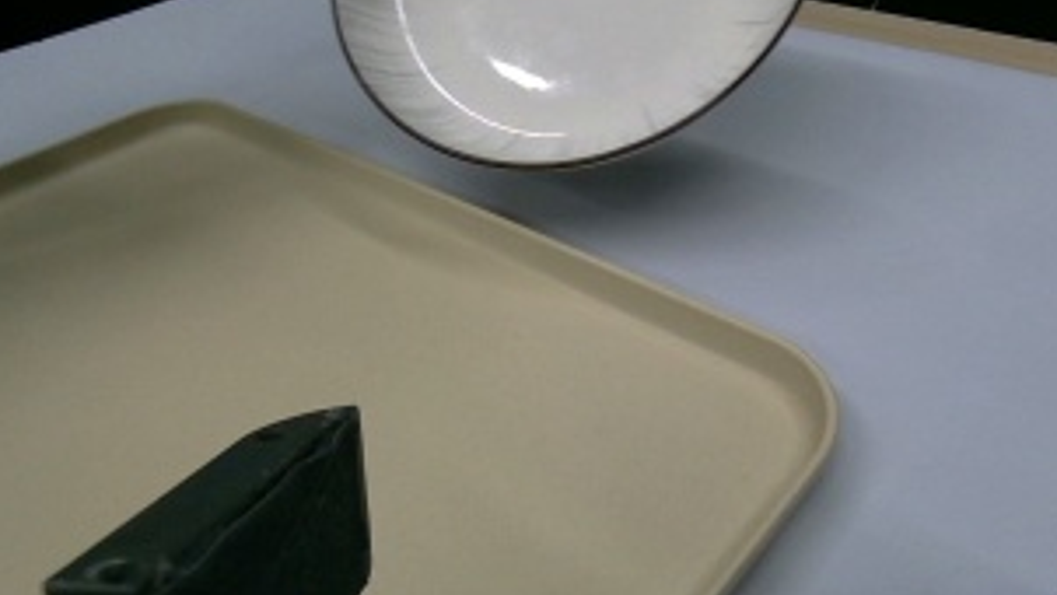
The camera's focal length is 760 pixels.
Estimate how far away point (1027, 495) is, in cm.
19.9
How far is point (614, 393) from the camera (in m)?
0.23
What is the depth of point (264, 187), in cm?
33.2
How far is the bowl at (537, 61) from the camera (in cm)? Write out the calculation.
Physical span ≈ 15.5 cm
Opposite edges: (351, 63), (754, 63)
Span in the image = 754 - 351 = 403 px
Depth = focal length * physical span / span in the image = 760 * 15.5 / 403 = 29.2 cm
